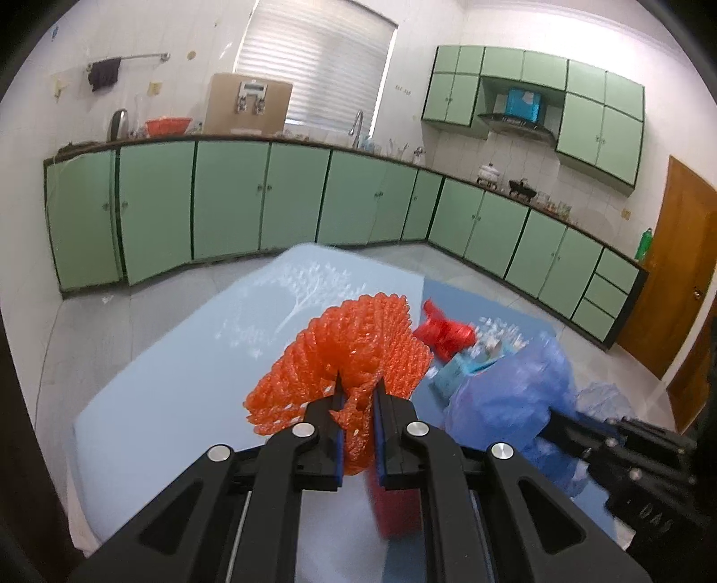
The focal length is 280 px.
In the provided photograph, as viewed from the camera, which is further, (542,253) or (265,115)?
(542,253)

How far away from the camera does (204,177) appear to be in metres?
1.176

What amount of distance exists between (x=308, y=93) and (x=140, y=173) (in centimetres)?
148.4

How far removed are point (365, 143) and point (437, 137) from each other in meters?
1.140

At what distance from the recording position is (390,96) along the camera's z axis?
2129mm

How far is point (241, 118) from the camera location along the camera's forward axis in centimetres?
127.5

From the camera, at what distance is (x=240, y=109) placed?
1234 millimetres

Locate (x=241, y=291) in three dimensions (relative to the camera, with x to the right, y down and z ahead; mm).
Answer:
(-176, -19, 388)

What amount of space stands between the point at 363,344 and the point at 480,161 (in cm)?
321.2

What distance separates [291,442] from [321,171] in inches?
71.35

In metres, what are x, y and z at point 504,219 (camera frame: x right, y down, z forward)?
(1.279, -0.745, 2.081)

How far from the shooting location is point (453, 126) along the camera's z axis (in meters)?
2.363

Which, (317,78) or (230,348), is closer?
(230,348)

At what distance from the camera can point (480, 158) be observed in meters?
2.522

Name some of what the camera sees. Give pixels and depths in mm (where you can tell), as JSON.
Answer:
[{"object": "table", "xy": [170, 404], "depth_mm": 202}, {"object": "orange foam net", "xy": [350, 345]}]

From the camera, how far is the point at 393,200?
216.0 centimetres

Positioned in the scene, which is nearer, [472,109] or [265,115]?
[265,115]

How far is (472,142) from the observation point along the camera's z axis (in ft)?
8.331
